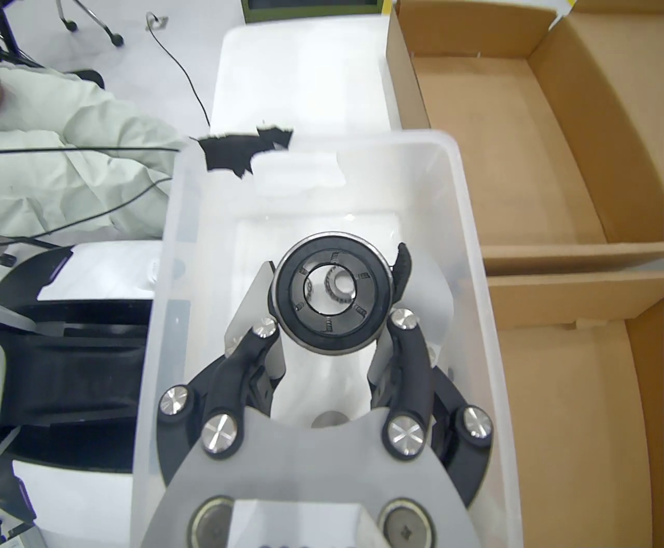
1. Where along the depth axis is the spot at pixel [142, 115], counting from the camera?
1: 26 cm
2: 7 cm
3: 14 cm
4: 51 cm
4
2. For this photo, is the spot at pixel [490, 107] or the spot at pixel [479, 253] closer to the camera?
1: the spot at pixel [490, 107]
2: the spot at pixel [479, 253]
2
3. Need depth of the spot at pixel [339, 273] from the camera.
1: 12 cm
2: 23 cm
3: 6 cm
2
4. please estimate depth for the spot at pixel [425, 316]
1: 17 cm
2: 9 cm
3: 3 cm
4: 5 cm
2
